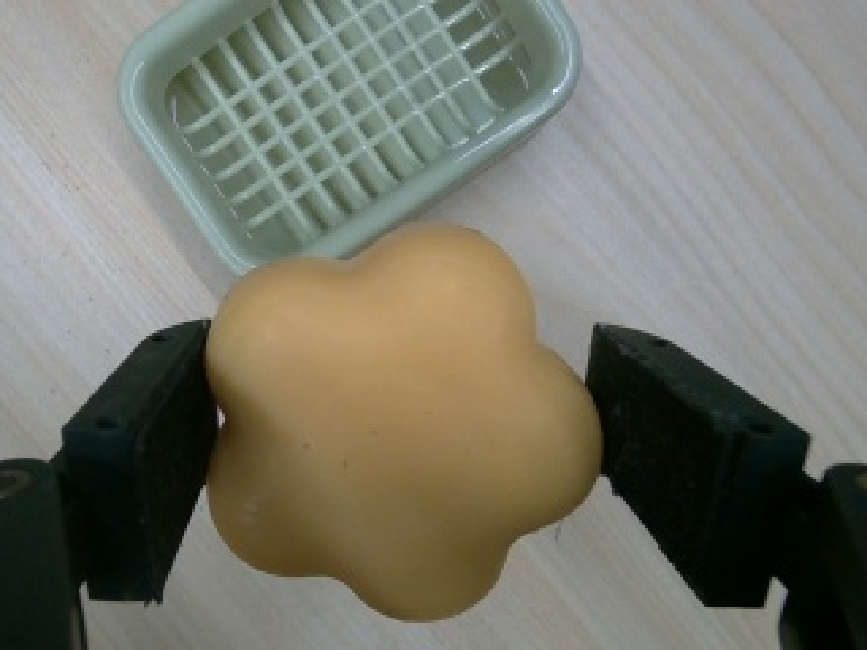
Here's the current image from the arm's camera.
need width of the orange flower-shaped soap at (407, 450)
Maybe 5.4 centimetres.
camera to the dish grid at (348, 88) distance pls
18.4 centimetres or so.
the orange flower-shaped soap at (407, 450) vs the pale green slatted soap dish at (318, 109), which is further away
I think the pale green slatted soap dish.
